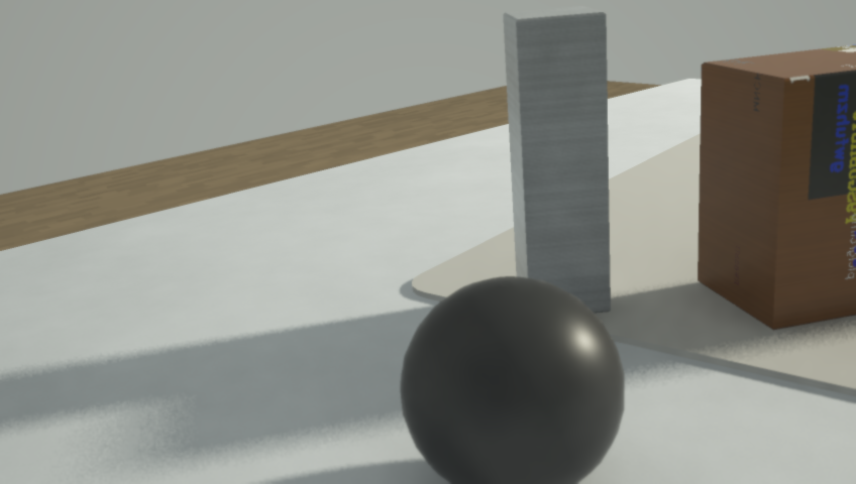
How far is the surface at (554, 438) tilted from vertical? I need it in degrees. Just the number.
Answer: 0
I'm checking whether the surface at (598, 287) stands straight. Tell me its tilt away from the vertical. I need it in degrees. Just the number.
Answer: 0
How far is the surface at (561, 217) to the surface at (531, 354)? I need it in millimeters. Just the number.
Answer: 125
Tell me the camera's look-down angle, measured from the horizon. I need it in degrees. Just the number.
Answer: 18
